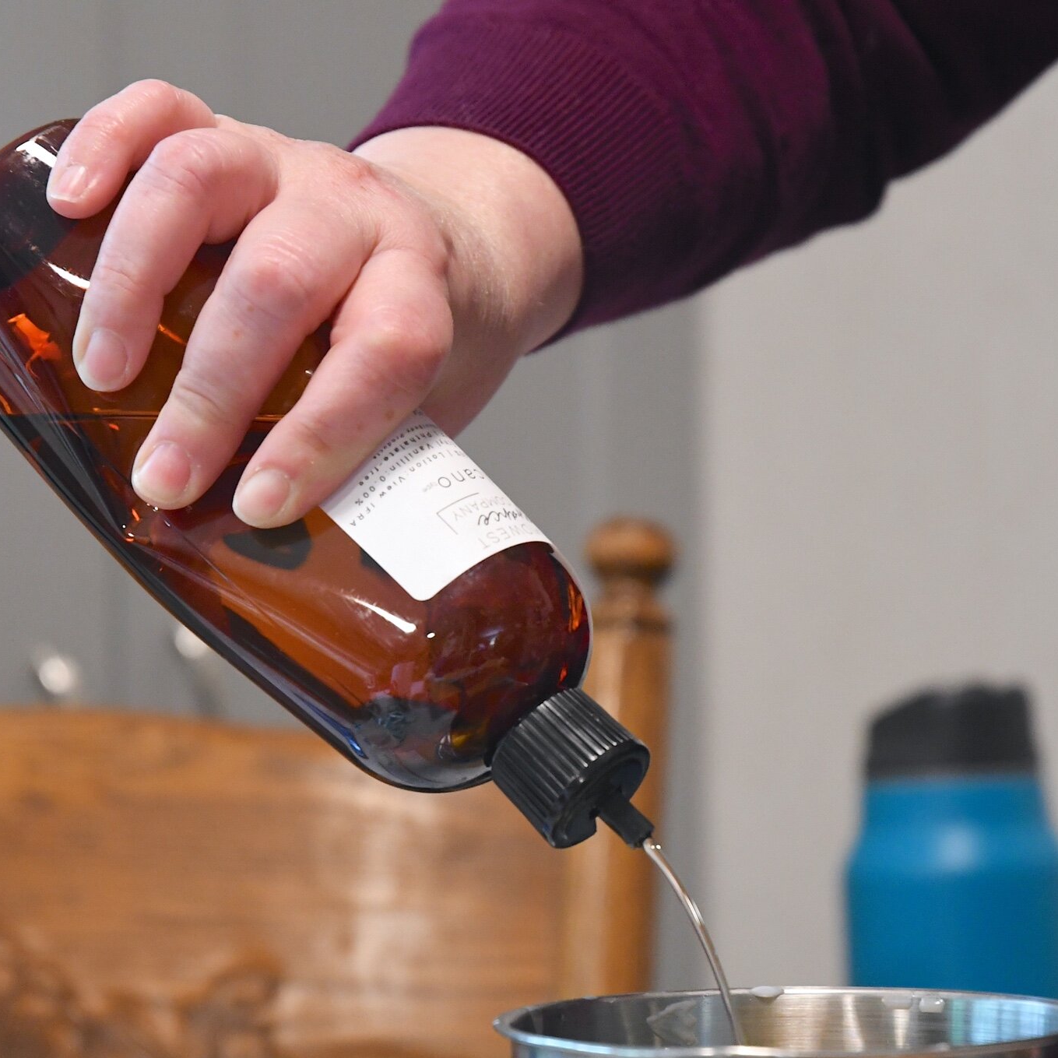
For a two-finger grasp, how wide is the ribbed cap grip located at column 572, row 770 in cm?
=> 2.5 cm
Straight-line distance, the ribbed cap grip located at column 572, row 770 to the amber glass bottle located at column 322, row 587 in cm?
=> 6.8 cm
